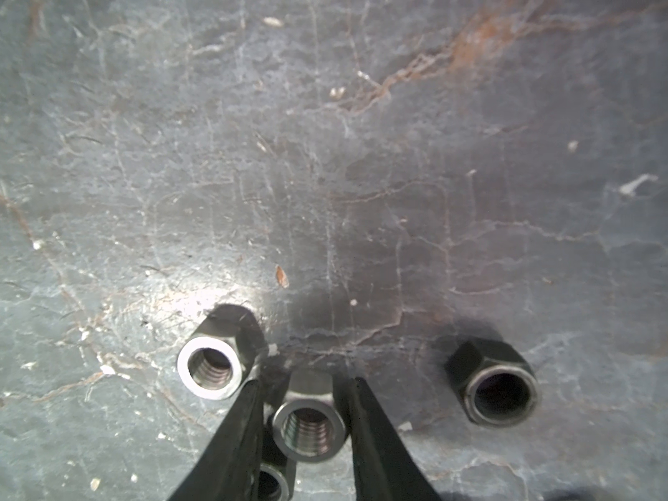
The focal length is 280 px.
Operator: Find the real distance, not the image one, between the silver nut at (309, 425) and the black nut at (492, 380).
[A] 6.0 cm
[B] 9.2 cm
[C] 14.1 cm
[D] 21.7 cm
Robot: [A] 6.0 cm
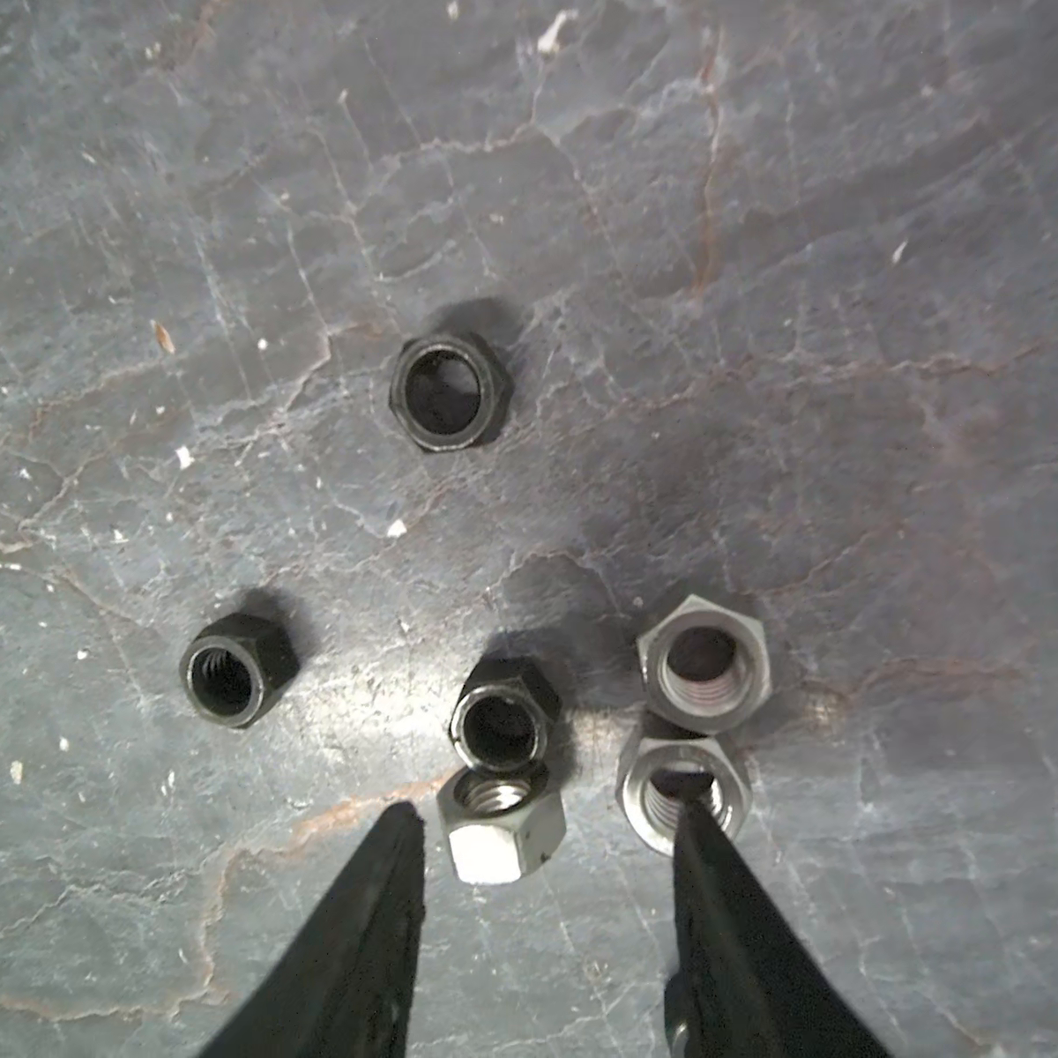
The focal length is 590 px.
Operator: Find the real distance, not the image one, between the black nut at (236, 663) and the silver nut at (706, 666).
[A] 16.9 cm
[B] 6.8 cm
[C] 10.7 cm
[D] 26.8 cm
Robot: [C] 10.7 cm
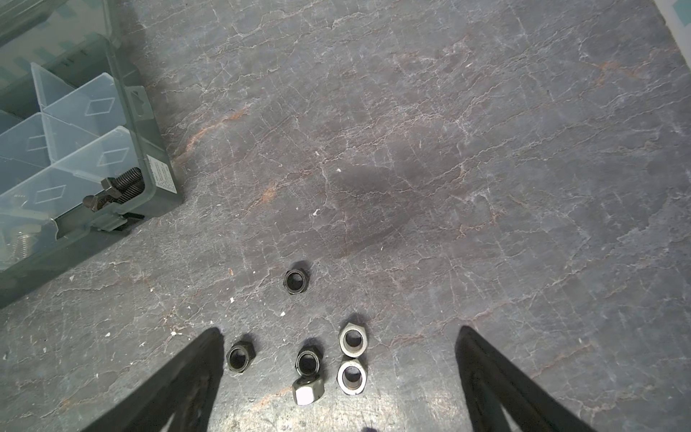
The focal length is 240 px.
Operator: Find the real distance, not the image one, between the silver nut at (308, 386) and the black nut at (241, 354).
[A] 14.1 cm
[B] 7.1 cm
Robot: [B] 7.1 cm
